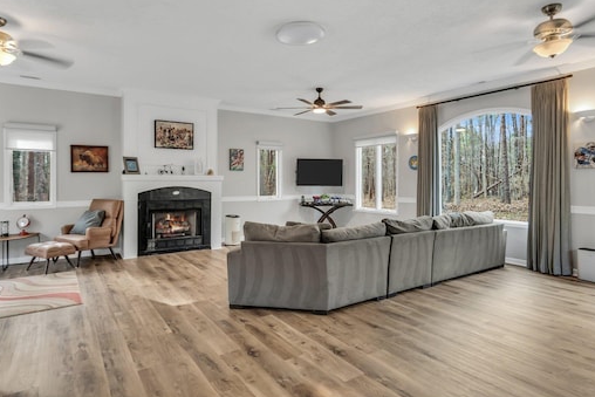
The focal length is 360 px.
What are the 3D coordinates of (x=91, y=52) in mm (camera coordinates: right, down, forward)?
(-2483, -1768, 4267)

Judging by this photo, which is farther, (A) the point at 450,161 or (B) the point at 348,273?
(A) the point at 450,161

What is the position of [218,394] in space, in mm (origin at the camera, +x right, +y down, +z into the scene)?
(-479, 1181, 2198)

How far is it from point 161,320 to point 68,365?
884 mm

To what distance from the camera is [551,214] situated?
5007 mm

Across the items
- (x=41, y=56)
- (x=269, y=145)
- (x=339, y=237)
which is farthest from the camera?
(x=269, y=145)

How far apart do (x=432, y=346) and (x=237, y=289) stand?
1.85 m

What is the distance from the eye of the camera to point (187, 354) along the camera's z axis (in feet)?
8.84

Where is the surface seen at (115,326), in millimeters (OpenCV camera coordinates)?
(-1621, 1133, 3201)

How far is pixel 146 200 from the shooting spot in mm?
6054

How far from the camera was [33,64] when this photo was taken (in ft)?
15.6

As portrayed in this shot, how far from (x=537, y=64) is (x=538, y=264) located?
273cm

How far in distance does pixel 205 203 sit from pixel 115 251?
1.76 metres

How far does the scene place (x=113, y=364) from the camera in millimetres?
2534

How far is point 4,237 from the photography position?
519 centimetres

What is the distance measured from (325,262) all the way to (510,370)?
1.61 meters

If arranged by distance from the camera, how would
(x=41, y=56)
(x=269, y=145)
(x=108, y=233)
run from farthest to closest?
(x=269, y=145)
(x=108, y=233)
(x=41, y=56)

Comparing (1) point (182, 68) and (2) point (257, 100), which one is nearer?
(1) point (182, 68)

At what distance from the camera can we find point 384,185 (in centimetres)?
790

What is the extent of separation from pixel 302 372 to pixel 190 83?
4.79m

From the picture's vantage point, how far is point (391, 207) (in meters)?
7.74

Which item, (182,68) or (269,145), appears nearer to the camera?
(182,68)

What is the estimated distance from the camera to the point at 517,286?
4.46 m
